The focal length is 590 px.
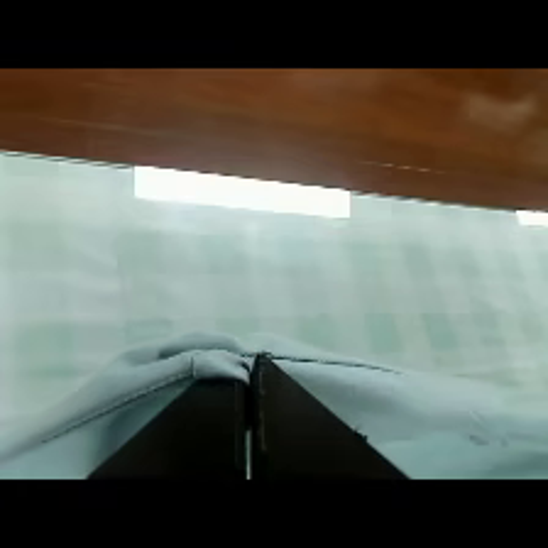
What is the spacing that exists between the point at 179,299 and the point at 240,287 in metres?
0.060

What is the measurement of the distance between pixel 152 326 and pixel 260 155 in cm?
22.2

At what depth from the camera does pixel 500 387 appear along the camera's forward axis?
609 millimetres

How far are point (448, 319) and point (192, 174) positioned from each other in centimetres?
30.5

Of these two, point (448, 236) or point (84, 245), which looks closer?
point (84, 245)

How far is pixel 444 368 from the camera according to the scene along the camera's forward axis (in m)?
0.581

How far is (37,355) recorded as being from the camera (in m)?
0.399

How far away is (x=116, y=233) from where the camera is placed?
467 millimetres

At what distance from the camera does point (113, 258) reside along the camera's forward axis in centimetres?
45.7

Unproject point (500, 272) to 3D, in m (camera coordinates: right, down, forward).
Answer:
(0.290, -0.013, 0.695)

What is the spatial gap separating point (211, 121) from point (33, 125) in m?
0.168

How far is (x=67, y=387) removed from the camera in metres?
0.399

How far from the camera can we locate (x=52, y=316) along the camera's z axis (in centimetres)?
41.5

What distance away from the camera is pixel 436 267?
0.641m

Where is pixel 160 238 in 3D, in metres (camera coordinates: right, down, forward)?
(-0.078, -0.037, 0.485)

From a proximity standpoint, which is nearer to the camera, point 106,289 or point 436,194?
point 106,289

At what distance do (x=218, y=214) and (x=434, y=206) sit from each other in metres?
0.289

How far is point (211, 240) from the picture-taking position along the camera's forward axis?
509 mm

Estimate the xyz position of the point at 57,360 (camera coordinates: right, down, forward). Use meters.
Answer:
(-0.136, 0.053, 0.404)

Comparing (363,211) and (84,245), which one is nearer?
(84,245)

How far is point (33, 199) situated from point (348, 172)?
1.091ft
